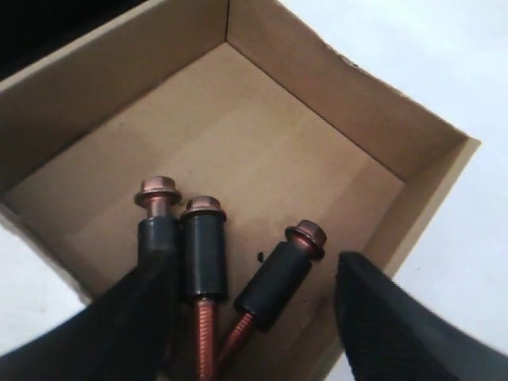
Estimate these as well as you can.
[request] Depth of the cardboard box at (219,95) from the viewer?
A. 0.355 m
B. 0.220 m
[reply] B
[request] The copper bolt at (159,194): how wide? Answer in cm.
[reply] 1.8 cm.
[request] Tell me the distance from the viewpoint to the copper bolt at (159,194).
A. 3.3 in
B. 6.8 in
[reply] B
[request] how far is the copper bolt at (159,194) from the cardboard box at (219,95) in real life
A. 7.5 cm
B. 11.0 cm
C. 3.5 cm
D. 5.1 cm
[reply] A
